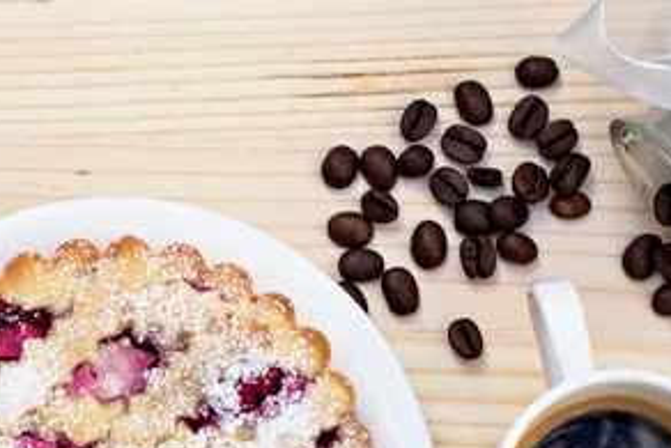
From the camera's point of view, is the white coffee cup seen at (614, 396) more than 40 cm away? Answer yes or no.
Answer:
Yes
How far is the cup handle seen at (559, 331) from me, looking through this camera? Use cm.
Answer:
Roughly 61.6 cm.
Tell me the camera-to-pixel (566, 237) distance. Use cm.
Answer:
69.5 cm or so.
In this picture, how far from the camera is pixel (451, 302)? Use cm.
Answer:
Somewhere near 68.9 cm.
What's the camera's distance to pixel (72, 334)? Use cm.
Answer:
Somewhere near 64.2 cm.
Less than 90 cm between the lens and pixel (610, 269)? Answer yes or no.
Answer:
Yes
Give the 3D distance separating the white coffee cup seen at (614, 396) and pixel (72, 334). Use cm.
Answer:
roughly 14.9 cm
